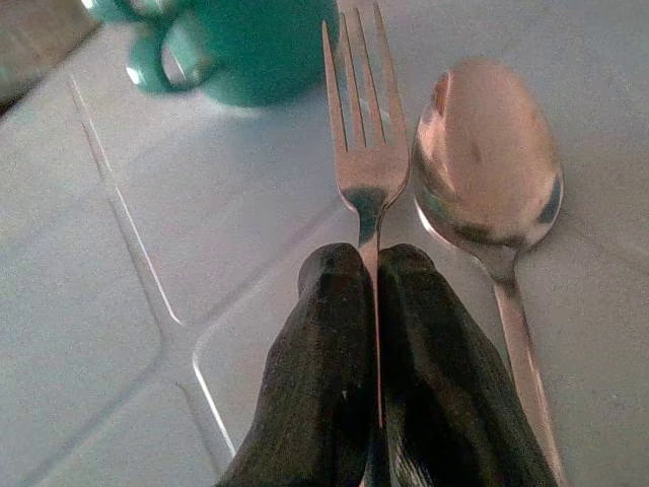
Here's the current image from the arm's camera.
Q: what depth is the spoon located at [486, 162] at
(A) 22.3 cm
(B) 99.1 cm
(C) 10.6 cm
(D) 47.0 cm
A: C
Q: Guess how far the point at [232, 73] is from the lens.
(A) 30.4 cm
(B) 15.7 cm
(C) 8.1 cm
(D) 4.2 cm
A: B
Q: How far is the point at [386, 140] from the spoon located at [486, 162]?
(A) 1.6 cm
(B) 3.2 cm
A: B
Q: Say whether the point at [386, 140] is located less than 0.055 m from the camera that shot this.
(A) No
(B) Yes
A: A
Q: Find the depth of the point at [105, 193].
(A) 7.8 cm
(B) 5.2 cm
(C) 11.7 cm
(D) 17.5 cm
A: D
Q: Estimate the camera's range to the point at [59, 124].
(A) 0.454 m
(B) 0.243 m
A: B
